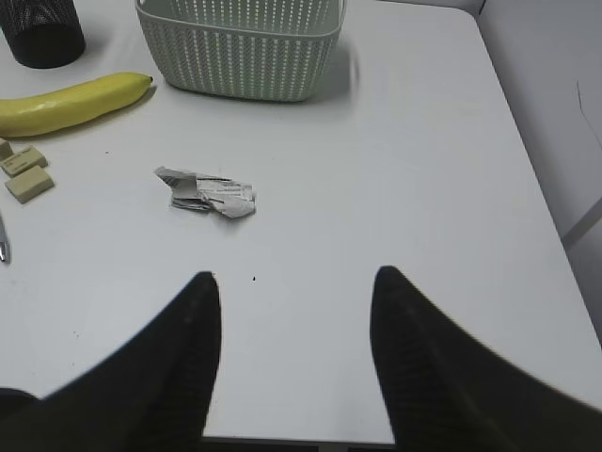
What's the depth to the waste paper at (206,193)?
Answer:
In this image, the depth of the waste paper at (206,193) is roughly 40.6 cm.
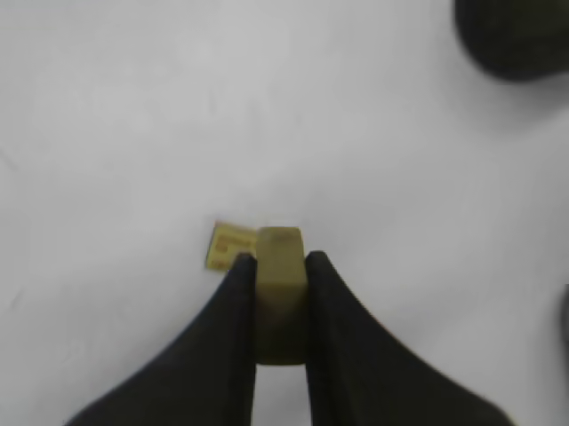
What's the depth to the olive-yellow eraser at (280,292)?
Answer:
In this image, the depth of the olive-yellow eraser at (280,292) is roughly 9.9 cm.
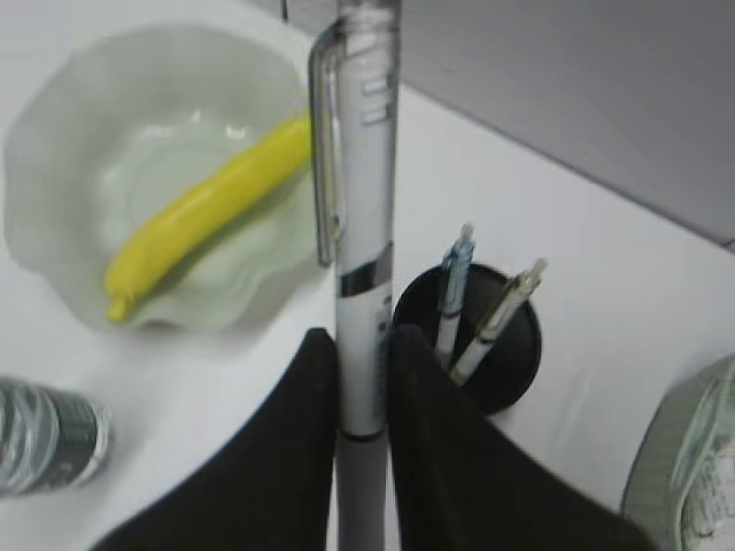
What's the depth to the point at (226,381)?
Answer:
In this image, the depth of the point at (226,381) is roughly 37.6 cm.
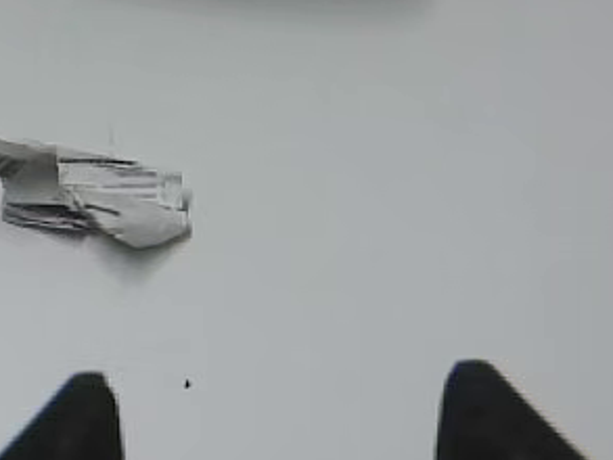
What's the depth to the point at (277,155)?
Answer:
In this image, the depth of the point at (277,155) is roughly 43.8 cm.
